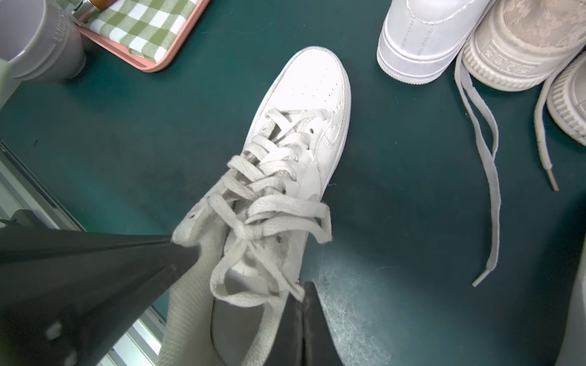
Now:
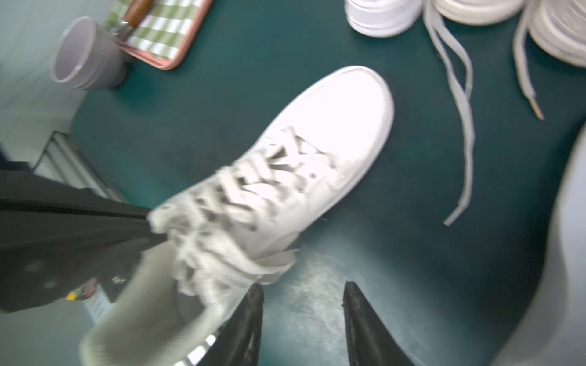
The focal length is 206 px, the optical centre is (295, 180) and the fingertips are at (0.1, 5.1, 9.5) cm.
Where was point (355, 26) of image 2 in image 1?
[384, 67]
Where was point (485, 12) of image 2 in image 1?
[512, 81]
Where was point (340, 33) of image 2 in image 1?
[364, 67]
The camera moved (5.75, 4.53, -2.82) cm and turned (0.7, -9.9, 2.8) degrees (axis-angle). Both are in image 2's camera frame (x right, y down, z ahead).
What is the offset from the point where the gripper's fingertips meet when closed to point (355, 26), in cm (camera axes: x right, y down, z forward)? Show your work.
In image 1: (384, 67)
Lens distortion: small
Corrected for the turn = (384, 67) rotated by (-0.7, 9.9, -2.8) degrees = (423, 54)
Parallax in x = 423 - 355 = 68 px
Pixels from centre = 423 - 295 = 128 px
Depth = (focal length × move right - pixels from centre × move ahead) / parallax = (206 × 5.75 - 128 × (-2.82)) / 68 = (1184.5 - (-360.96)) / 68 = 1545.46 / 68 = 22.7 cm
Right of the camera ≈ 6.6 cm
Down from the camera ≈ -16.0 cm
Offset = (right, down, depth) - fingertips = (6.6, -16.0, 22.7) - (0.1, 5.1, 9.5) = (6.5, -21.1, 13.2) cm
Between the fingers? no
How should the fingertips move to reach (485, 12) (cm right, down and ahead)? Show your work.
In image 1: (512, 81)
Lens distortion: small
Corrected for the turn = (512, 81) rotated by (-0.7, 9.9, -2.8) degrees = (596, 47)
Parallax in x = 596 - 485 = 111 px
Pixels from centre = 596 - 295 = 301 px
Depth = (focal length × move right - pixels from centre × move ahead) / parallax = (206 × 5.75 - 301 × (-2.82)) / 111 = (1184.5 - (-848.82)) / 111 = 2033.32 / 111 = 18.3 cm
Right of the camera ≈ 17.0 cm
Down from the camera ≈ -14.1 cm
Offset = (right, down, depth) - fingertips = (17.0, -14.1, 18.3) - (0.1, 5.1, 9.5) = (16.9, -19.2, 8.8) cm
Between the fingers? no
